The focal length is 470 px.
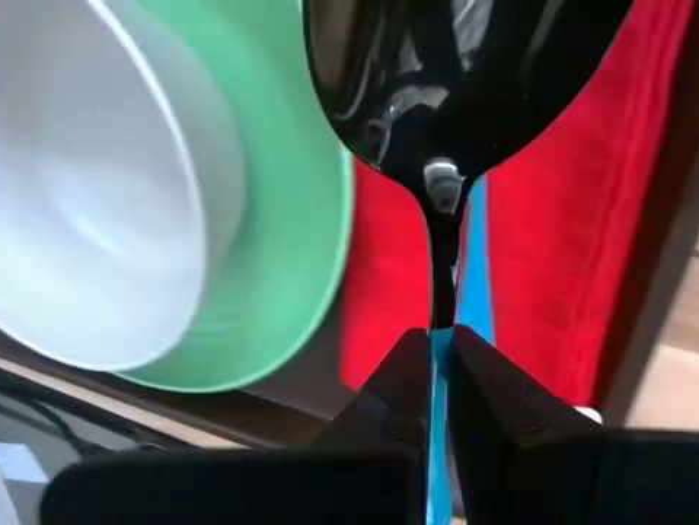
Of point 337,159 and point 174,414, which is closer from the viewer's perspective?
point 337,159

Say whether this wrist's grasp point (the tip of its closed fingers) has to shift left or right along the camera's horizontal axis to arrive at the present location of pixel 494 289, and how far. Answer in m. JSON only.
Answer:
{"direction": "right", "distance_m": 0.044}

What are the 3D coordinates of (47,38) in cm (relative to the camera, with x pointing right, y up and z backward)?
(-14.1, 10.5, -23.1)

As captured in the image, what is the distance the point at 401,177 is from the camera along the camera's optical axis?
0.09 m

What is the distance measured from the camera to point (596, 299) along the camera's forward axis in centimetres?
18.2

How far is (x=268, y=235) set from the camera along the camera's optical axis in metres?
0.24

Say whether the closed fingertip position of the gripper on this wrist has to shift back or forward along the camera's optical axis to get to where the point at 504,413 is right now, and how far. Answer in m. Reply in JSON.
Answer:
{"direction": "back", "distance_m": 0.045}

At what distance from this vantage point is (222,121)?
7.93 inches

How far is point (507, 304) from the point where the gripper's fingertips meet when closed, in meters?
0.11

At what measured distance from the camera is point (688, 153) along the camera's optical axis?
0.15 m

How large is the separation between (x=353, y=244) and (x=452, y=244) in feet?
0.41

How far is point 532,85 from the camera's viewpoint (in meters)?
0.08

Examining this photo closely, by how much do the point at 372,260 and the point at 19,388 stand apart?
362mm

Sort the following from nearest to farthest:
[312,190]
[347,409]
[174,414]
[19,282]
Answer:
[347,409] < [312,190] < [19,282] < [174,414]

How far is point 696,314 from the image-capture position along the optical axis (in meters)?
0.18

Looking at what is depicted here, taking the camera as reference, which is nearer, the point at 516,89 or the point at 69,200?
the point at 516,89

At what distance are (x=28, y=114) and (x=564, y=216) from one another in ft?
0.85

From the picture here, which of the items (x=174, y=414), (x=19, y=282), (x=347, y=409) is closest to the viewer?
(x=347, y=409)

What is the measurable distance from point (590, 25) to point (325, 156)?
132mm

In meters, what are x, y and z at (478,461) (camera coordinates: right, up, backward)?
(0.020, -0.031, -0.071)

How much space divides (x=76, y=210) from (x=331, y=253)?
15.2 cm

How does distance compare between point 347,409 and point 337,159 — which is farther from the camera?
point 337,159

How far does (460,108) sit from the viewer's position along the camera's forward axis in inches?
3.38

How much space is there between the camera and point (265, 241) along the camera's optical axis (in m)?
0.24

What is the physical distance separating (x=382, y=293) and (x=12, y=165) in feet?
0.65

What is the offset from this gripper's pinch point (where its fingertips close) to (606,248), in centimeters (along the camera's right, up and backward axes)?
(7.9, 2.4, -6.4)

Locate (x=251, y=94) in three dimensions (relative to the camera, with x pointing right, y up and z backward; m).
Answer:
(-0.042, 0.074, -0.210)
